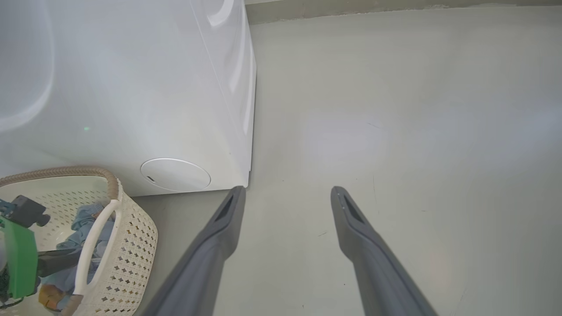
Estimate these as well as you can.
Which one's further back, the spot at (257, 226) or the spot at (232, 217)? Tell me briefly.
The spot at (257, 226), it's more distant.

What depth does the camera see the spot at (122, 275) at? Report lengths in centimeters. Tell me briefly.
Roughly 27.0 cm.

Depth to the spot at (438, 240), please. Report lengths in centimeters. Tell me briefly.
Depth: 32.6 cm.

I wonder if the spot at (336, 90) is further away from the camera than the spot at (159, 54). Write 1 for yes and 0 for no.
1

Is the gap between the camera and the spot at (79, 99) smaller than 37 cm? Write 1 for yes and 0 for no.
1

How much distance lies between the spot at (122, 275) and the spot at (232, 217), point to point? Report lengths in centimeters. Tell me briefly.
approx 29.3 cm

